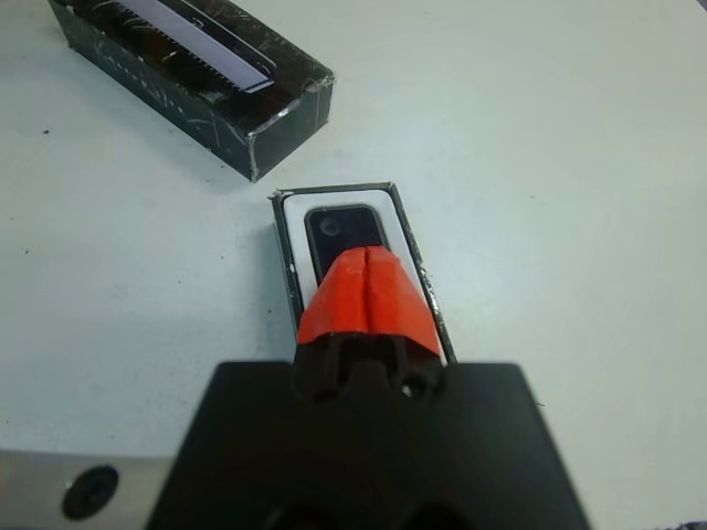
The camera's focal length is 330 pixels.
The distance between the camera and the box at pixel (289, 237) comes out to 4 inches.
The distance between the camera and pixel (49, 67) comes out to 5 inches.
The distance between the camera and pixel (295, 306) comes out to 4 inches.
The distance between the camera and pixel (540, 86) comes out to 8 inches.
